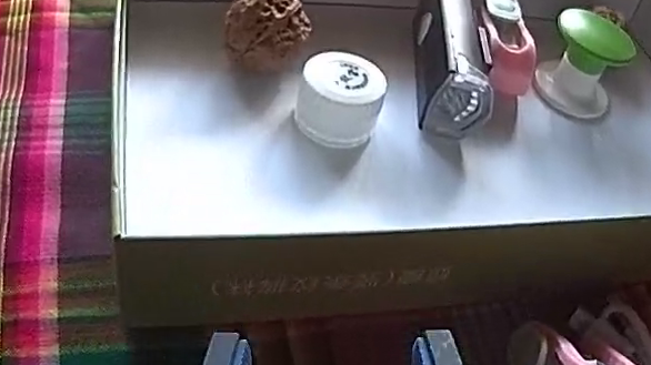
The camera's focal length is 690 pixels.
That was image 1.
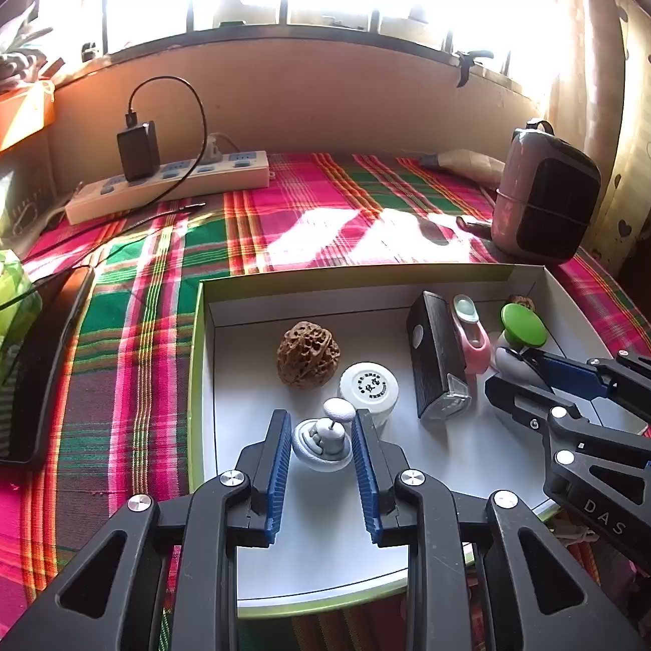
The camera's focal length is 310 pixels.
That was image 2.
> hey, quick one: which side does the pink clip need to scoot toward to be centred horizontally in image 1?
left
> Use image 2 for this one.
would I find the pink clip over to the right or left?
right
